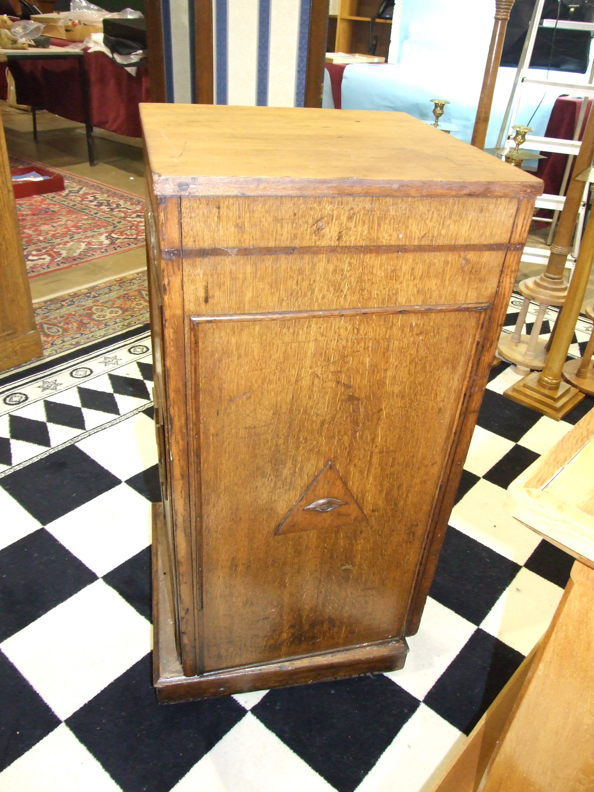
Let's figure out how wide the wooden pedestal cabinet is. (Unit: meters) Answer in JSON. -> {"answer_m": 0.47}
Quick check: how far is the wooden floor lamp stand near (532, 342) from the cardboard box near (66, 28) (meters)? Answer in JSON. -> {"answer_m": 3.43}
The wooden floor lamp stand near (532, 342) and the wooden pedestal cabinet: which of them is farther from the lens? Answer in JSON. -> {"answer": "wooden floor lamp stand"}
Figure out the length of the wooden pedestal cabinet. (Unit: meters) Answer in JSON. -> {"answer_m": 0.83}
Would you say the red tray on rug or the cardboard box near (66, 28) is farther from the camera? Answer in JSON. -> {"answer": "cardboard box"}
